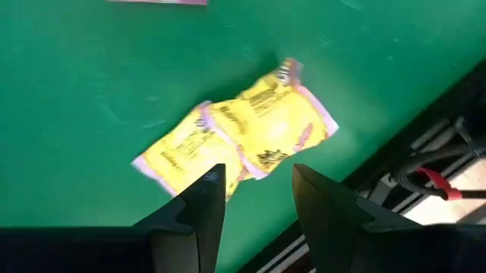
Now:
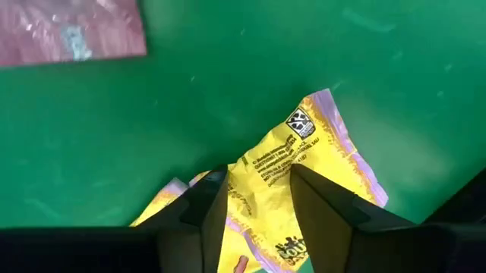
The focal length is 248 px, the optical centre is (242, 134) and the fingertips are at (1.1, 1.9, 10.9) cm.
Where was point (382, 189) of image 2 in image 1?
[333, 120]
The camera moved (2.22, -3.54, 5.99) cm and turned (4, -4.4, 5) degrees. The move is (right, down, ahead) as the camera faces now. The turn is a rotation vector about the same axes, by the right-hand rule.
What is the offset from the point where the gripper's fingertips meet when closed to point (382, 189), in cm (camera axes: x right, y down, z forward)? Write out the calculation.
Match in image 1: (333, 120)
Lens distortion: small
Without the rotation = (333, 120) rotated by (-4, 4.4, -5) degrees = (354, 128)
Shift in y = 128 - 189 = -61 px
Pixels from centre = 128 - 134 = -6 px
Depth = (focal length · move down - pixels from centre · move ahead) / shift = (248 · (-3.54) - (-6) · 5.99) / (-61) = (-877.92 - (-35.94)) / (-61) = -841.98 / (-61) = 13.8 cm
Right of the camera = (x - centre x) · depth / focal length = (382 - 242) · 13.8 / 248 = 7.8 cm
Down from the camera = (y - centre y) · depth / focal length = (189 - 134) · 13.8 / 248 = 3.1 cm
From the fingertips = (right, down, depth) - fingertips = (7.8, 3.1, 13.8) - (1.1, 1.9, 10.9) = (6.7, 1.2, 2.9) cm
Is that point where the fingertips would close? no
